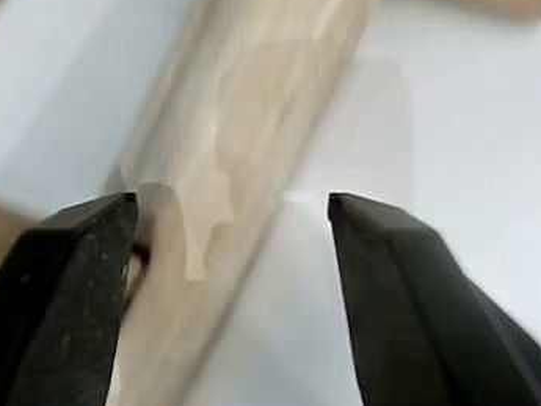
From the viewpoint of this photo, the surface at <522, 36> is 12 centimetres away.
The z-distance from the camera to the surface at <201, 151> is 11 centimetres.
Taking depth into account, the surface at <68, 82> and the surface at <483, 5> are 14 centimetres apart.
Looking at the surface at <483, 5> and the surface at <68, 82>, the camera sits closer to the surface at <483, 5>.
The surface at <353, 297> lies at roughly 9 centimetres from the camera.
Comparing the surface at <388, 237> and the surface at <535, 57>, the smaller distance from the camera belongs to the surface at <388, 237>.
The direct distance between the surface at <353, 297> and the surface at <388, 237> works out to 2 centimetres.
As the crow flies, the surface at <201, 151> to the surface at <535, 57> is 8 centimetres.
